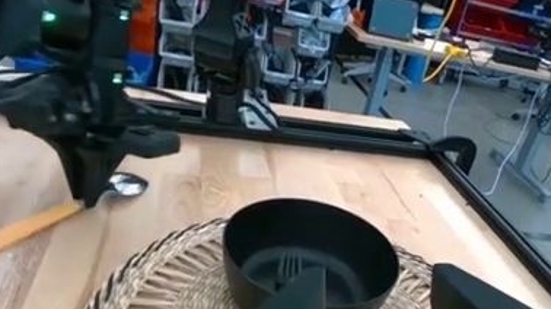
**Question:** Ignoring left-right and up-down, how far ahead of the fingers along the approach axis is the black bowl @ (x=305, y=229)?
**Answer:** 0.354 metres

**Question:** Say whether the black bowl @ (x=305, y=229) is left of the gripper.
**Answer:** yep

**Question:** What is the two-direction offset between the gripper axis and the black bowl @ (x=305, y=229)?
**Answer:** left 0.039 metres, down 0.143 metres

